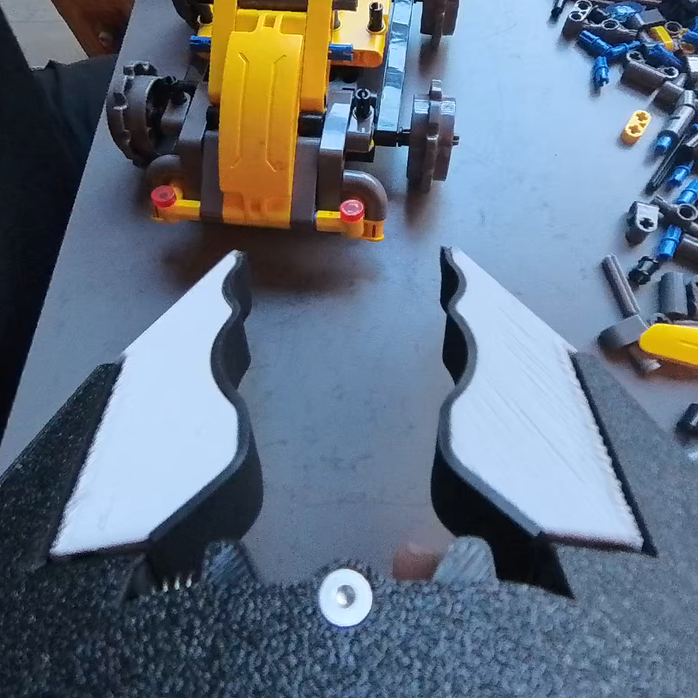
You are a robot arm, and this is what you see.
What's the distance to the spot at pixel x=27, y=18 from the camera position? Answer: I'd estimate 1168 millimetres.
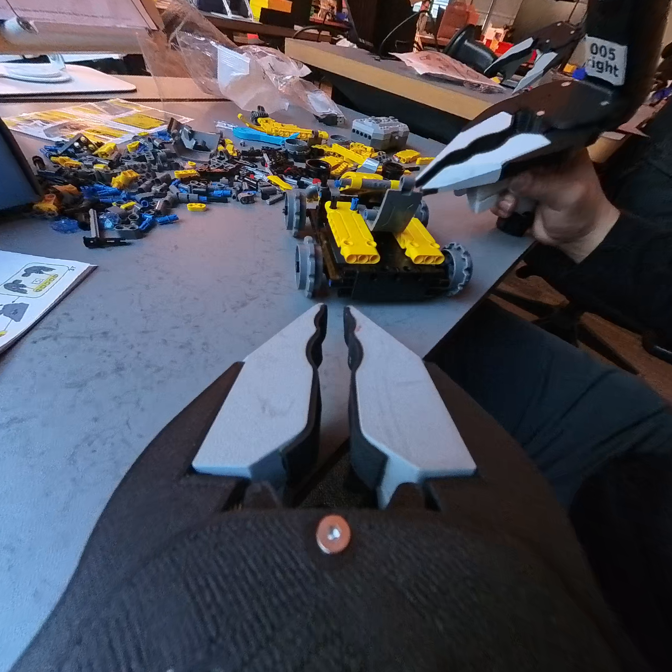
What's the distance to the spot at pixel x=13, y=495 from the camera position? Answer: I'd estimate 106 millimetres.
